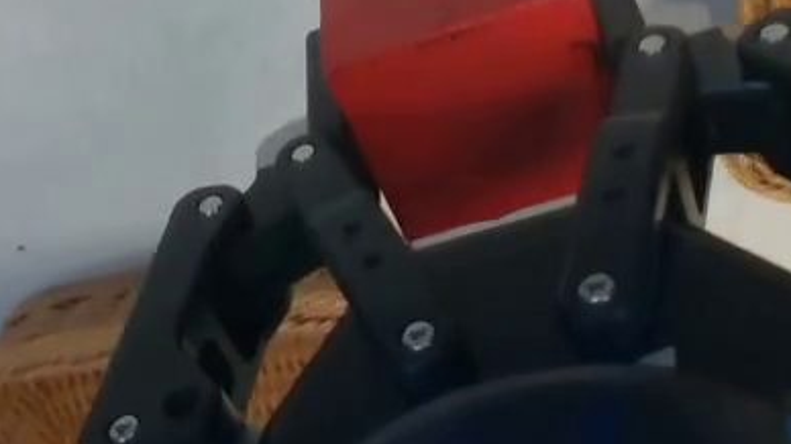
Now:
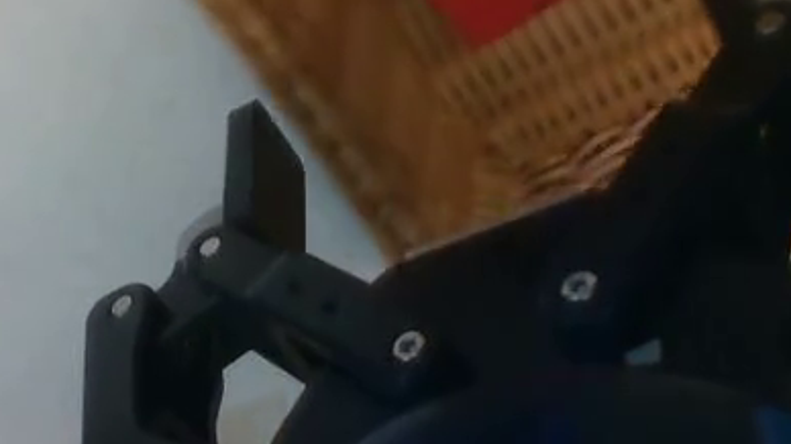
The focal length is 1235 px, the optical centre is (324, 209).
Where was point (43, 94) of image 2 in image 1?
out of view
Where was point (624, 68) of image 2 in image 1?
out of view
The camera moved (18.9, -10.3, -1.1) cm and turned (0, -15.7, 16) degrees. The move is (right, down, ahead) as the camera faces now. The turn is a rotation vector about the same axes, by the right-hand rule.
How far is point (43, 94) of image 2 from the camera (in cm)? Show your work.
Same point in image 1: out of view, so can't triangulate
Estimated depth ≈ 38.9 cm
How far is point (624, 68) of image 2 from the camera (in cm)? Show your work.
Same point in image 1: out of view, so can't triangulate
Estimated depth ≈ 37.1 cm
